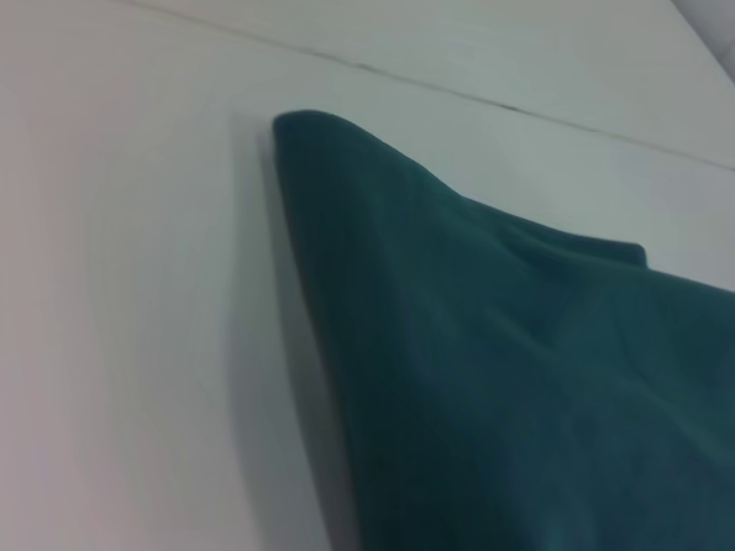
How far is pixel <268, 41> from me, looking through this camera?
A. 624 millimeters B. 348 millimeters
B
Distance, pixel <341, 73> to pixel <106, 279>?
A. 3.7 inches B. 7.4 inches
B
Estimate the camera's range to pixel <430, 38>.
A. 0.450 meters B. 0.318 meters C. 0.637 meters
A
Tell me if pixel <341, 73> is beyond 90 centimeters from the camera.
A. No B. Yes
A
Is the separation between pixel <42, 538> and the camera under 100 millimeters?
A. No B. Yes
A
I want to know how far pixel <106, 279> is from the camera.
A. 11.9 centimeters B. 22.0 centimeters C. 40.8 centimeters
B
